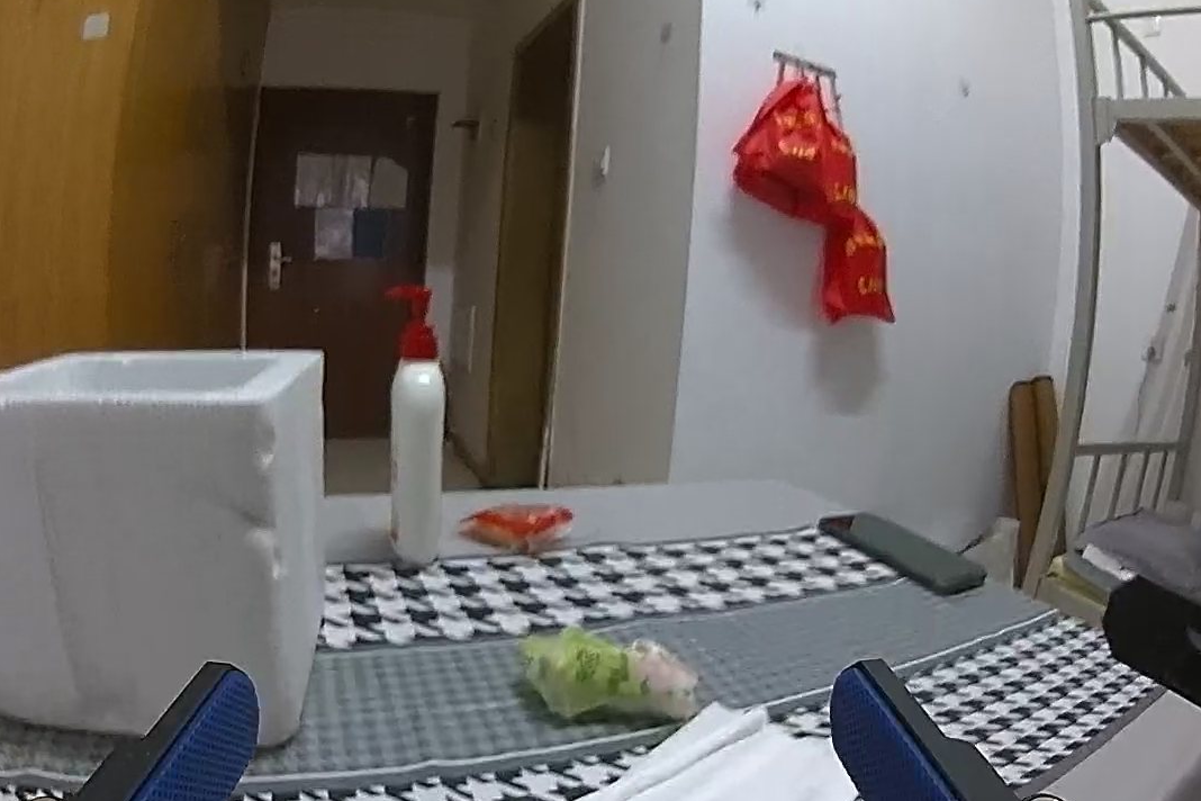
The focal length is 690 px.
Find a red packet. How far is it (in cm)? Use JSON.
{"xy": [517, 525], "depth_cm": 54.6}
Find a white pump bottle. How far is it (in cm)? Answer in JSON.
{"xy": [416, 458], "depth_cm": 48.7}
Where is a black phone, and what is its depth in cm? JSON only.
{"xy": [903, 554], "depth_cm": 54.3}
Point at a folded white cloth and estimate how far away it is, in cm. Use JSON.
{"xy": [723, 795], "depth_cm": 26.9}
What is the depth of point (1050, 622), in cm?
43.4
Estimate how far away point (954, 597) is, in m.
0.484
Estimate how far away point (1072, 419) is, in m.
1.164
